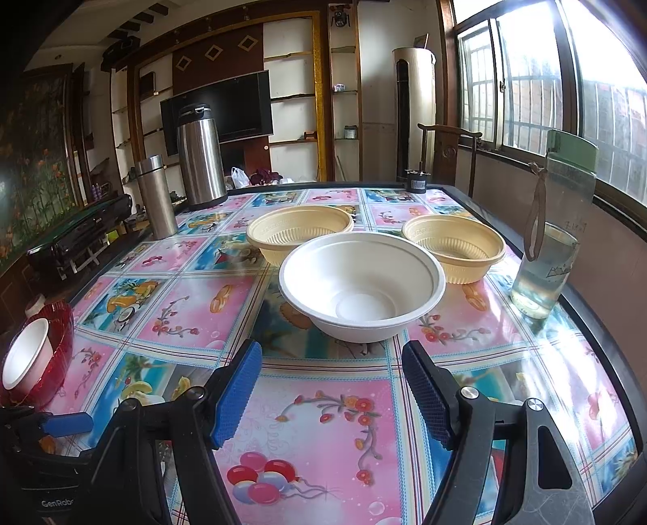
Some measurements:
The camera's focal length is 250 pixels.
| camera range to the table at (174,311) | 260 mm |
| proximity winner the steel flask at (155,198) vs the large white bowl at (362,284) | The large white bowl |
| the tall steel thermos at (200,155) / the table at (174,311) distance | 497 mm |
